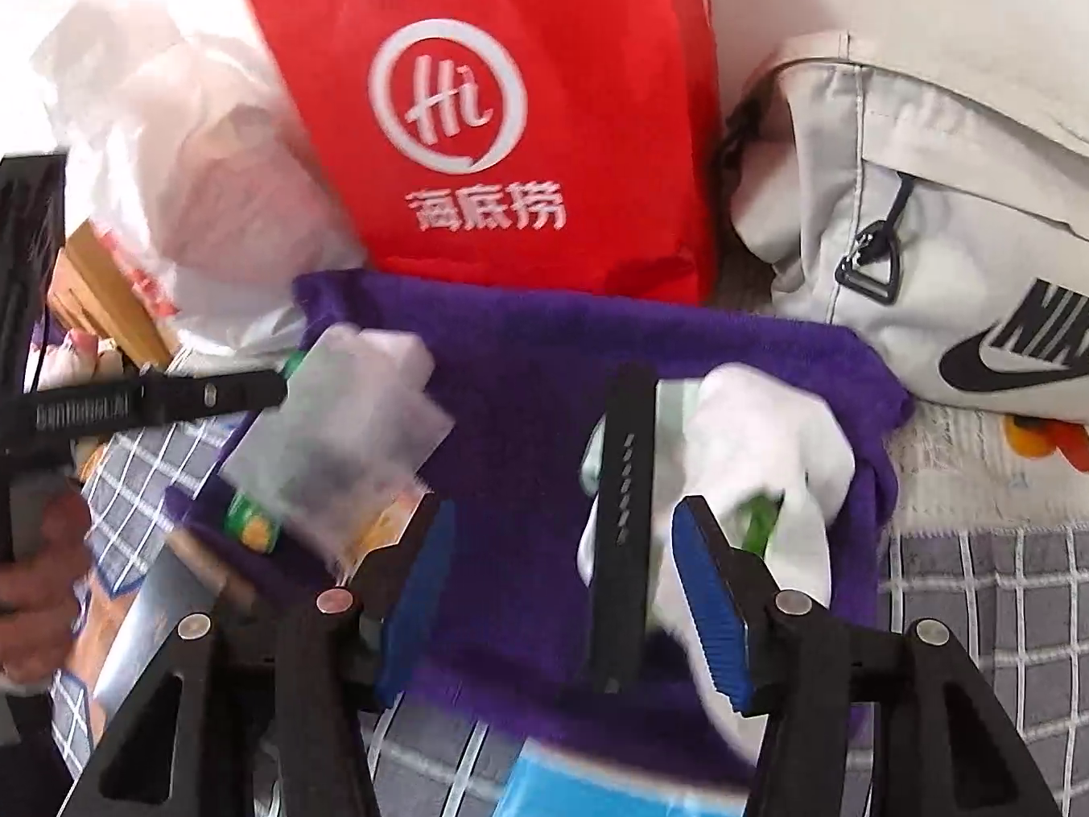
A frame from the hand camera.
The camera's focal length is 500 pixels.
farther from lens, the translucent white sachet or the black strap ... The translucent white sachet.
farther from lens, the grey Nike bag at (956,233) or the purple towel ... The purple towel.
farther from lens, the red paper bag at (522,96) or the white cloth ... The red paper bag.
width of the black strap ... 21 mm.
